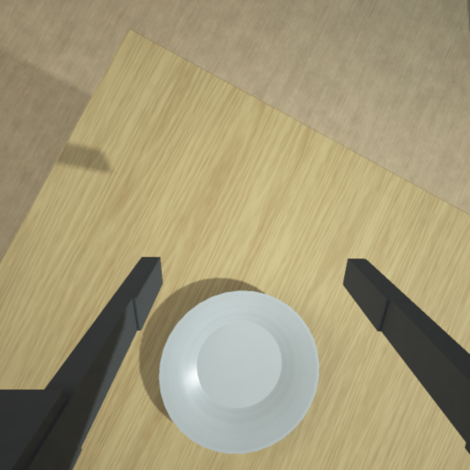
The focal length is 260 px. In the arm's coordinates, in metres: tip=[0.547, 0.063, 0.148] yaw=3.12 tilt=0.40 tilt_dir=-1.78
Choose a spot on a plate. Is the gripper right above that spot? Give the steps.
Plate: pixel (238, 372)
Where the gripper would land: (232, 255)
Offset right in the image ≈ 0.008 m
Offset up in the image ≈ -0.119 m
Image right, in the arm's axes = (cos(yaw), sin(yaw)) = (cos(3.12), sin(3.12)) = (-1.000, 0.022)
Image up, in the arm's axes = (-sin(yaw), cos(yaw)) = (-0.022, -1.000)
Move = offset right * image right + offset up * image up = 0.008 * (-1.000, 0.022) + (-0.119) * (-0.022, -1.000) = (-0.005, 0.119) m
Target = tip + move = (0.547, 0.063) + (-0.005, 0.119) = (0.542, 0.182) m
Length of the move = sqrt((-0.005)^2 + 0.119^2) = 0.119 m
Lined up (within 0.02 m)? 0.119 >= 0.02, so no
